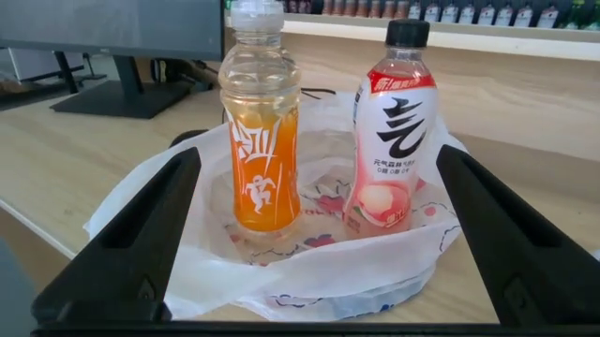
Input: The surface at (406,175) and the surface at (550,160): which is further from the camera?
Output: surface at (550,160)
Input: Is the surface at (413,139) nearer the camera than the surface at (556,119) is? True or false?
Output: true
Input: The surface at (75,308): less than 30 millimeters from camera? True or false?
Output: false
